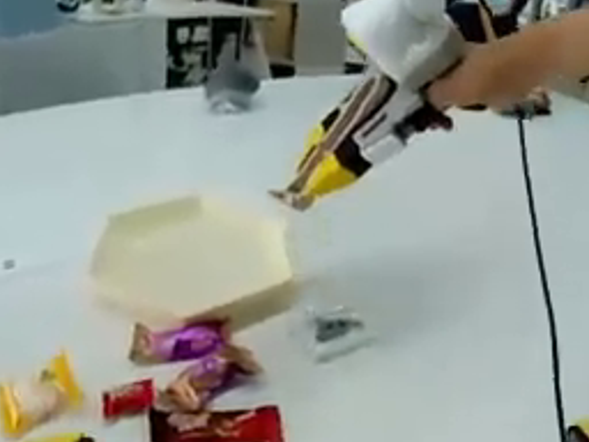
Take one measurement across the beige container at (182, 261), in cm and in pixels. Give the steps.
Physical size ≈ 19.8 cm
Opposite edges: (92, 264), (288, 259)
Size in pixels = sqrt((288 - 92)^2 + (264 - 259)^2) = 196 px
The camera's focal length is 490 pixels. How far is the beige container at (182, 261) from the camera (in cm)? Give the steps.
Depth = focal length * physical size / size in pixels = 490 * 19.8 / 196 = 49.5 cm
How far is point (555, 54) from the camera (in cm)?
33.0
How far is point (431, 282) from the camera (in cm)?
52.3
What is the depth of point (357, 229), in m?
0.61
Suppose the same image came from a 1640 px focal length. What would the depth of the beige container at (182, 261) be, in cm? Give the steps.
Depth = focal length * physical size / size in pixels = 1640 * 19.8 / 196 = 165.7 cm
